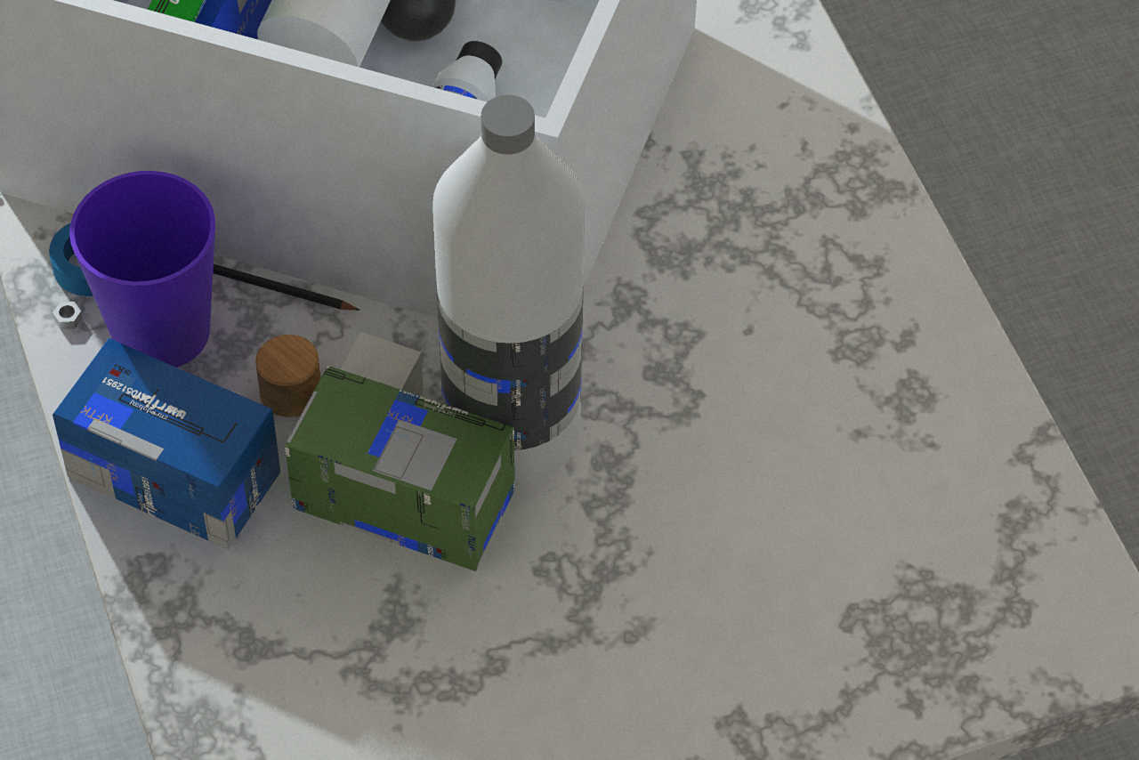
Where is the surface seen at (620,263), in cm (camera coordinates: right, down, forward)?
(3.4, -7.8, 194.6)

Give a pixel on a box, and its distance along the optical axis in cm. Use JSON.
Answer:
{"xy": [401, 467], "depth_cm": 176.4}

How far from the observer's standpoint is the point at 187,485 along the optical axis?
177.3cm

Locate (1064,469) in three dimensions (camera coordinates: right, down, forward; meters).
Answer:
(0.316, 0.057, 1.855)

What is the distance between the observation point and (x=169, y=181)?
6.054ft

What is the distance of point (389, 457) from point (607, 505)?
0.15 meters

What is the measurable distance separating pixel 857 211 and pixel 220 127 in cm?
44.2

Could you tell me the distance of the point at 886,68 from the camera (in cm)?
328.4

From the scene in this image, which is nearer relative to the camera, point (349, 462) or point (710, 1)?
point (349, 462)

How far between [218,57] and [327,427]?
23.5 centimetres

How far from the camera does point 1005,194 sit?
318.2 centimetres

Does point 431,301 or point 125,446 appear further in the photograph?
point 431,301

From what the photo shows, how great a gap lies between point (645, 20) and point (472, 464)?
326mm

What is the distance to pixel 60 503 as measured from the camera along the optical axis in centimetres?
294.4

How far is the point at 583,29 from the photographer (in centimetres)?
206.1

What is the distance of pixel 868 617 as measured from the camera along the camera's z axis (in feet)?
5.88

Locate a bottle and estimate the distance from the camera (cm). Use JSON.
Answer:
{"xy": [512, 287], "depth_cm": 167.2}

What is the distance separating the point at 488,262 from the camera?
5.432 ft

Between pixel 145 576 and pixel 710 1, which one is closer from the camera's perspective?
pixel 145 576
